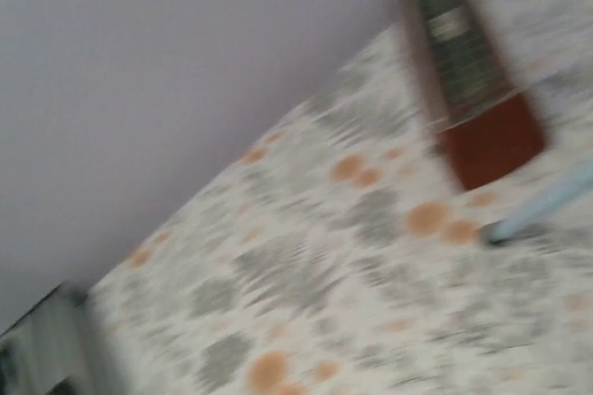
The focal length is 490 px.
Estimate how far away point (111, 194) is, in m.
0.675
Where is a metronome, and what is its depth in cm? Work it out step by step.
Location: (485, 125)
Edge pixels: (421, 92), (500, 54)
Apparent size = sqrt((500 - 421)^2 + (92 - 54)^2) = 88 px
Physical size ≈ 6.8 cm
Depth = focal length * physical size / apparent size = 490 * 6.8 / 88 = 37.9 cm
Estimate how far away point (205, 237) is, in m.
0.604
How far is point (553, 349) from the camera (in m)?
0.322
